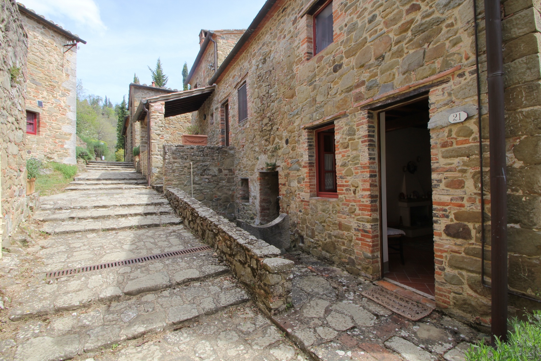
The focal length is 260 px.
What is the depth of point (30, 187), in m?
5.305
